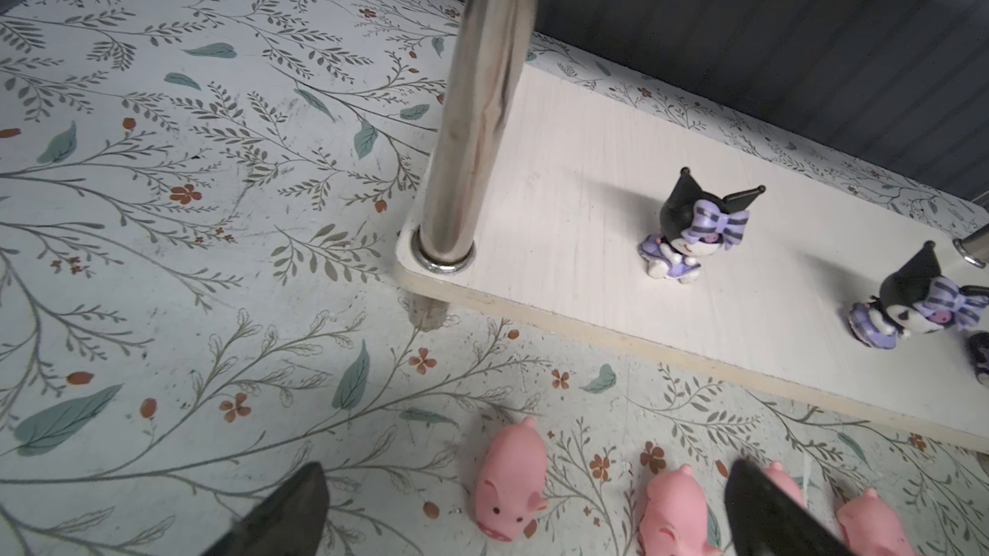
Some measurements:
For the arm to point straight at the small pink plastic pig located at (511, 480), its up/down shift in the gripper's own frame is 0.082 m down.
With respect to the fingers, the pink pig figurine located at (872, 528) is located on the right.
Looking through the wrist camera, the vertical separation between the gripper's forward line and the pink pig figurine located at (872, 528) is 0.153 m down.
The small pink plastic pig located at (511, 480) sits 0.102 m from the gripper's fingertips.
